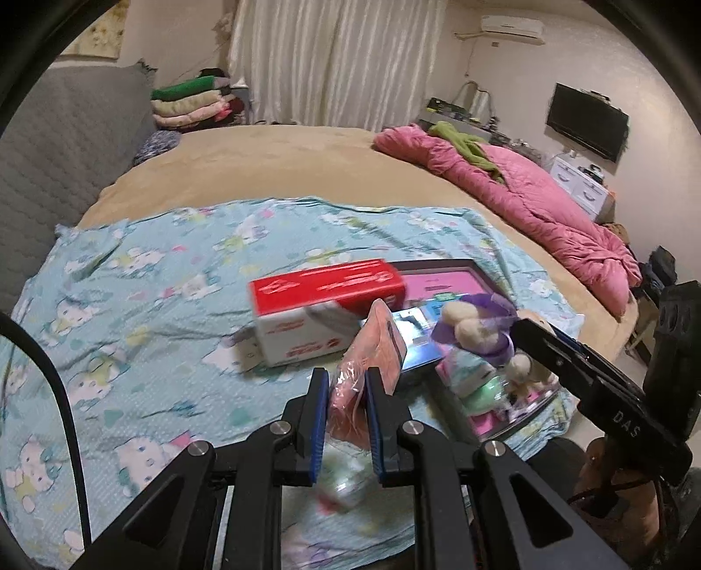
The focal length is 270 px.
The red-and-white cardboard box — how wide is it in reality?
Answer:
103 millimetres
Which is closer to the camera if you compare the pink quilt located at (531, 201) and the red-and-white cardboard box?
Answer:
the red-and-white cardboard box
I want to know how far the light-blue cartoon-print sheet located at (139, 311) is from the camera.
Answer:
304 millimetres
